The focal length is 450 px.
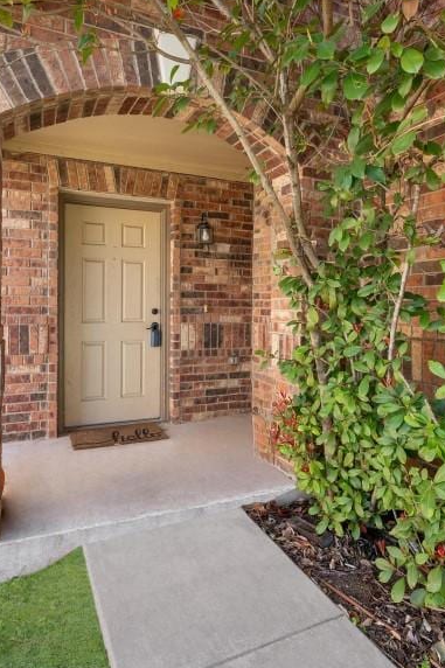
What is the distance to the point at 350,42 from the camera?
210 centimetres

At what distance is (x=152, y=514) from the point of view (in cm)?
235

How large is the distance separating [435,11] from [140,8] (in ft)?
4.57

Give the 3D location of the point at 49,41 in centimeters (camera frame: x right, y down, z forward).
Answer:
(-79, -135, 198)

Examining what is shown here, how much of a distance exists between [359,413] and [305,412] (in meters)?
0.34

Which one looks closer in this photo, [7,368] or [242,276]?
[7,368]

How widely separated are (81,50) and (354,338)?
165cm

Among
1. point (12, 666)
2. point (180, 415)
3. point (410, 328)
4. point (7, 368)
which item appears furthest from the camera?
point (180, 415)

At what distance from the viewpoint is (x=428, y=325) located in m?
1.57

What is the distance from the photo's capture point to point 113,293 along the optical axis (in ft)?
13.3

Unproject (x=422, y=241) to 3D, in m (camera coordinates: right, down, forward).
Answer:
(0.68, -0.32, 1.52)

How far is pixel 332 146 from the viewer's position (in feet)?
8.29

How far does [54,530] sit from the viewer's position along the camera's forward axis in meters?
2.19

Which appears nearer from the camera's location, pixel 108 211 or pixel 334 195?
pixel 334 195

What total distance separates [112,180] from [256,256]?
1529 millimetres

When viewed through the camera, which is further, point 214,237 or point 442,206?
point 214,237

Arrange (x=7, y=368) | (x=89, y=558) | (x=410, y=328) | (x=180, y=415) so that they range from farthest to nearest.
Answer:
(x=180, y=415), (x=7, y=368), (x=410, y=328), (x=89, y=558)

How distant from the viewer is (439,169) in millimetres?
2064

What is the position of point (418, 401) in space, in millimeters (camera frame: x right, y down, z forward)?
(669, 226, 1568)

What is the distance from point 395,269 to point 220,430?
2490mm

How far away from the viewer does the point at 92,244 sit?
3932 millimetres

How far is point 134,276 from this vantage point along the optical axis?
4120mm

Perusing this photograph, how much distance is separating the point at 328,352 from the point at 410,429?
614 mm
